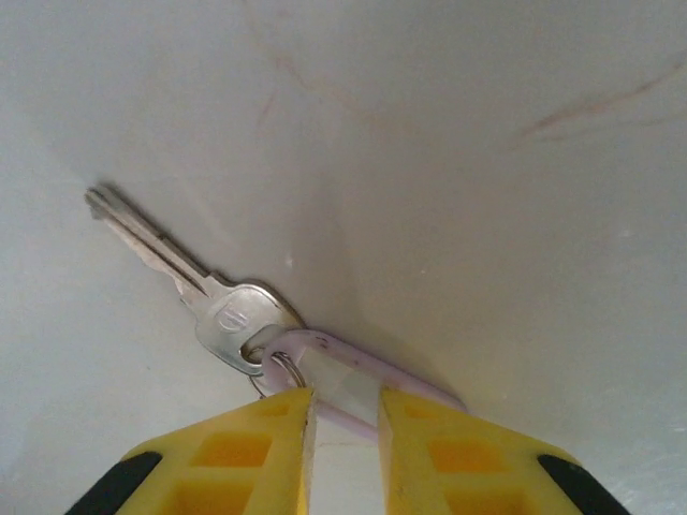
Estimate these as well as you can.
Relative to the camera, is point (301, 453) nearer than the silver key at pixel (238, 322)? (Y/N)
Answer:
Y.
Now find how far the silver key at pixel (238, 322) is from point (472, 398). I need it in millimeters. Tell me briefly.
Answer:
The Euclidean distance from point (472, 398) to the silver key at pixel (238, 322) measures 52 mm.
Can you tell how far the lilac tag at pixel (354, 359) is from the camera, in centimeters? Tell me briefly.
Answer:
The depth of the lilac tag at pixel (354, 359) is 8.8 cm.
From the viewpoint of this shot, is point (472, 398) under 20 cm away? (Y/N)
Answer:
Y.
